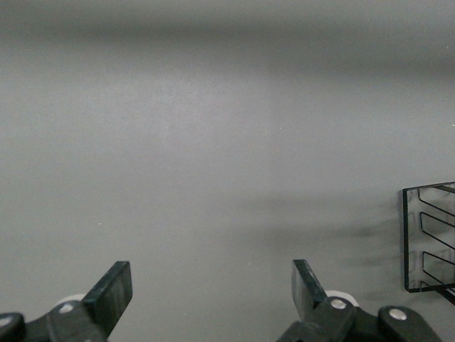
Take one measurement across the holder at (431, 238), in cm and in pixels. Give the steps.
Actual size ≈ 23.0 cm
Edge pixels: (426, 185), (426, 291)
Size in the image = 291 - 185 = 106 px
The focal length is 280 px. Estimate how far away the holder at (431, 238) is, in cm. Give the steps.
Distance from the camera = focal length * actual size / size in the image = 280 * 23.0 / 106 = 60.8 cm
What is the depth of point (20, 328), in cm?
10.0
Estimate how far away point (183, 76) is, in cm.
54.2
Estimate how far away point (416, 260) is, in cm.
58.8
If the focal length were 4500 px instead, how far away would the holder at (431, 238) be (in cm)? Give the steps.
Distance from the camera = focal length * actual size / size in the image = 4500 * 23.0 / 106 = 976.4 cm
